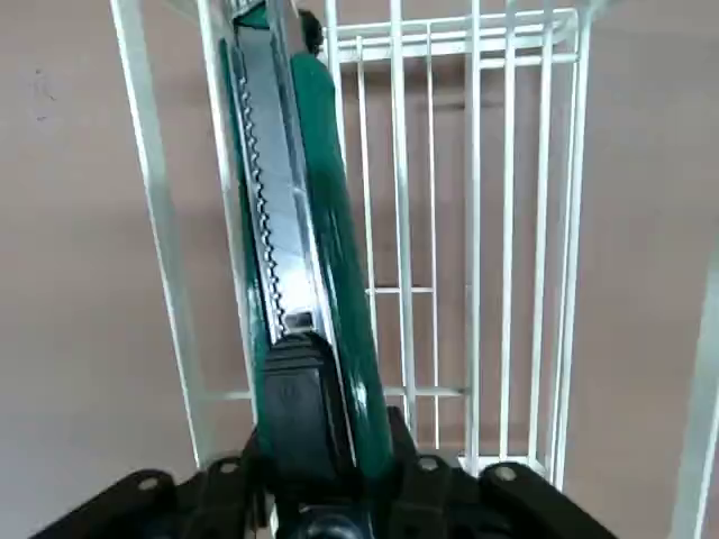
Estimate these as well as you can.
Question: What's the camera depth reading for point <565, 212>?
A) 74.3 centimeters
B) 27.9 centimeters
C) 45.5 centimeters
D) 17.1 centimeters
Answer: B

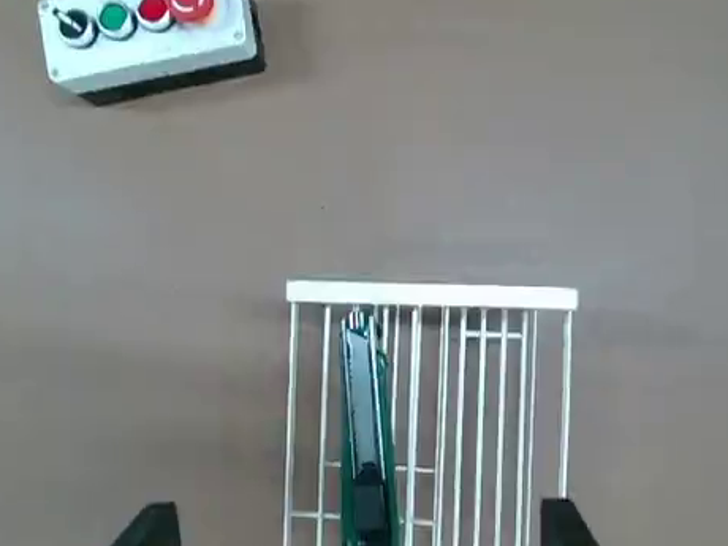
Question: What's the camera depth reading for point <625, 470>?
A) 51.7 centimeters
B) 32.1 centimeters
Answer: A

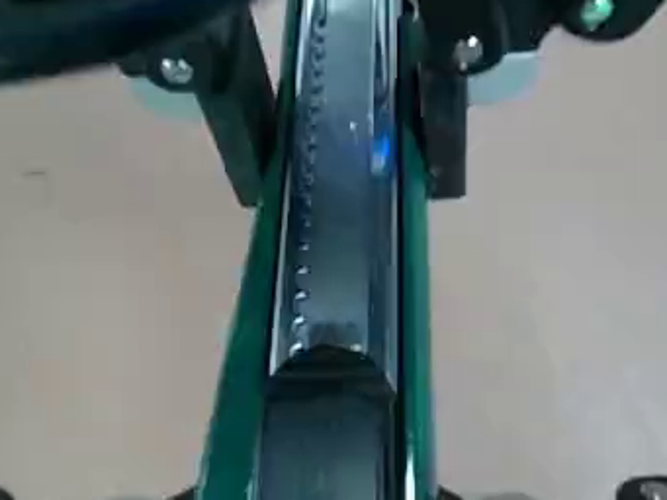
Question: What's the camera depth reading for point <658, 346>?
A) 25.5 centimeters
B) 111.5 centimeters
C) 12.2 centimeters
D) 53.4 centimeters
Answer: D

